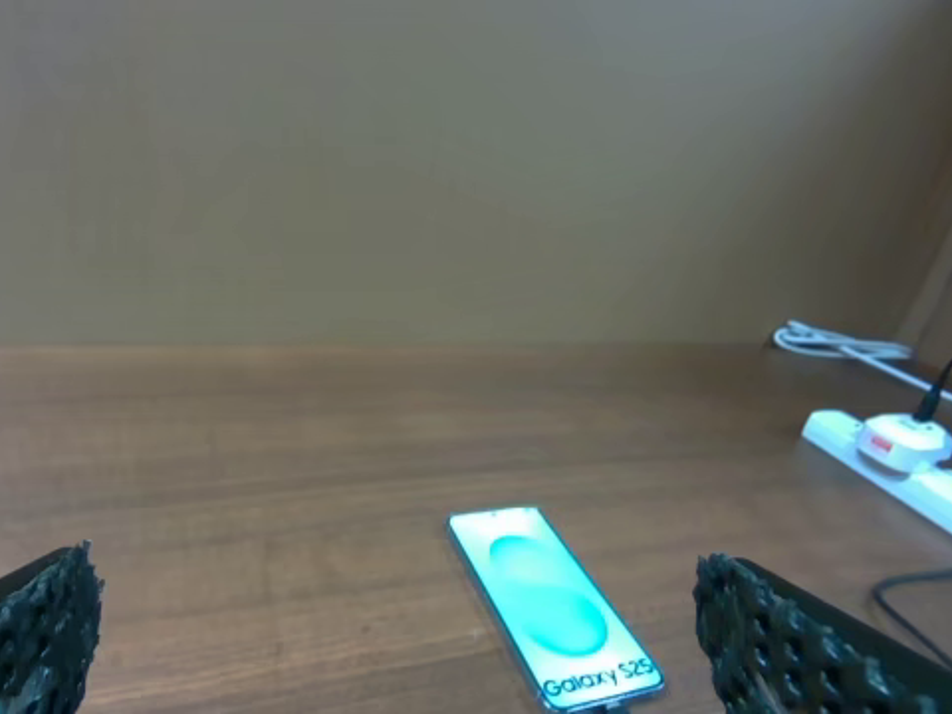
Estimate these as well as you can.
Q: What is the remaining forward travel for the fingers to reach the phone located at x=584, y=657?
[A] 162 millimetres [B] 325 millimetres
A: [A] 162 millimetres
Q: What is the two-direction offset between the gripper axis and the phone?
[A] left: 91 millimetres; up: 216 millimetres [B] right: 91 millimetres; down: 216 millimetres [C] left: 91 millimetres; down: 216 millimetres [D] right: 91 millimetres; up: 216 millimetres
A: [B] right: 91 millimetres; down: 216 millimetres
